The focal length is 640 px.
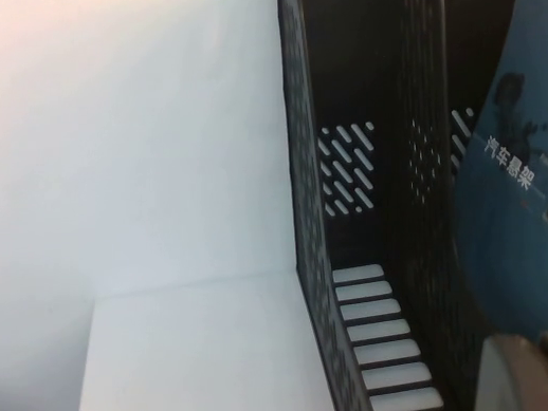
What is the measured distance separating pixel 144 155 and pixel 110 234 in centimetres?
8.3

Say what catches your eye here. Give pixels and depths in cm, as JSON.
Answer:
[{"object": "teal back cover", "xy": [546, 229], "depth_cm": 38.6}]

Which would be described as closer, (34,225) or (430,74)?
(430,74)

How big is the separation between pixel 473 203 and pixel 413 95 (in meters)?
0.095

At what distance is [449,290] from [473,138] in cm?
11.5

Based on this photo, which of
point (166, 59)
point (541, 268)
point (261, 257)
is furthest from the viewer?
point (261, 257)

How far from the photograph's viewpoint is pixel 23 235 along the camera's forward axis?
543 mm

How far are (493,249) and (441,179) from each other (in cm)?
7.1

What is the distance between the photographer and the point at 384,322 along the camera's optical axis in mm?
540

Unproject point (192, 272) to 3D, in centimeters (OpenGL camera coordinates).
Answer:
(-7.6, -6.2, -58.9)

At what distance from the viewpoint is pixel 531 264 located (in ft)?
1.327

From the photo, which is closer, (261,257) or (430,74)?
(430,74)

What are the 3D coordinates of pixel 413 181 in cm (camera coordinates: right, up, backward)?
(10.5, 1.8, -48.1)

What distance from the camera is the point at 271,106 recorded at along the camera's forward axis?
20.09 inches

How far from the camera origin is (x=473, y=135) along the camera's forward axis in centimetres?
47.5

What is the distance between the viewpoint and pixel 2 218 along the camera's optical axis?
1.744 feet

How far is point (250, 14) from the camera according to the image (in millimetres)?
468

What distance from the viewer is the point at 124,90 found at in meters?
0.487
